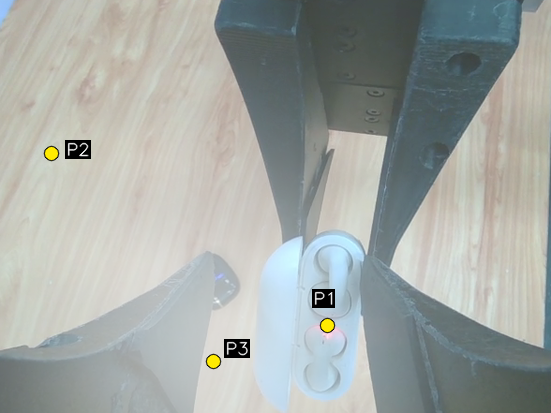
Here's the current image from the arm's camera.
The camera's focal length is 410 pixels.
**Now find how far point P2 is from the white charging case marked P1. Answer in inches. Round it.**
Approximately 18 inches

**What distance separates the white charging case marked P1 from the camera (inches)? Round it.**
Approximately 6 inches

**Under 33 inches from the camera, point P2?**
Yes

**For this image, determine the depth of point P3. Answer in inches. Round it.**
Approximately 15 inches

